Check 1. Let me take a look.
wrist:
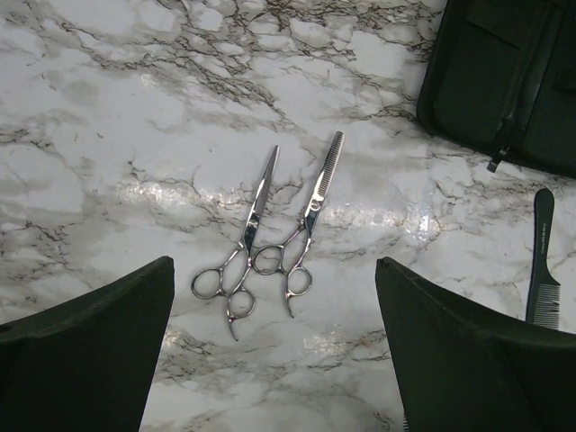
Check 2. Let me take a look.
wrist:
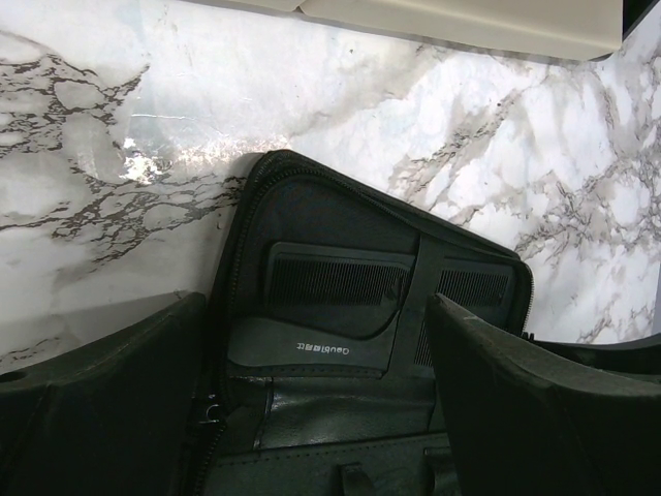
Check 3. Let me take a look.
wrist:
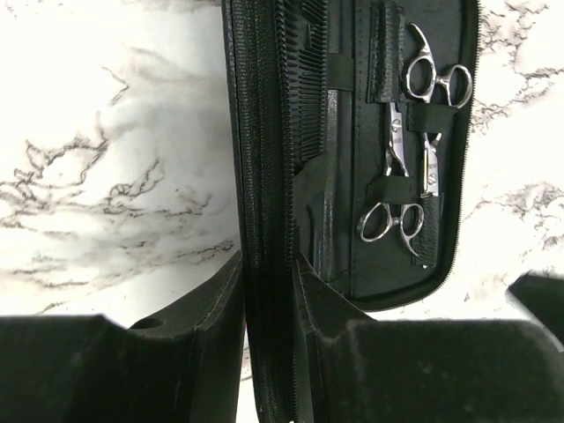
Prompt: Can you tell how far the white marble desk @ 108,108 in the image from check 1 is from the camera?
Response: 29.4 cm or so.

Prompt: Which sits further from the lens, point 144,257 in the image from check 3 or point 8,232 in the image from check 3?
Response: Point 144,257 in the image from check 3, by depth.

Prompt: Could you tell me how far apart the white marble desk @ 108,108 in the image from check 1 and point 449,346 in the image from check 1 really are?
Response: It comes to 31.1 cm.

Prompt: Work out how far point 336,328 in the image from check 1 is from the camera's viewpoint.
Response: It's 31.1 cm away.

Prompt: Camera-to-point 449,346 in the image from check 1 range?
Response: Roughly 8.1 cm from the viewpoint.

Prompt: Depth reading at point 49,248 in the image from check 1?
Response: Depth: 28.1 cm.

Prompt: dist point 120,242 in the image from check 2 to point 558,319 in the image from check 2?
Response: Looks like 34.8 cm.

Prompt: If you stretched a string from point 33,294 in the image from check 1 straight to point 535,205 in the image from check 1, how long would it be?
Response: It comes to 45.9 cm.

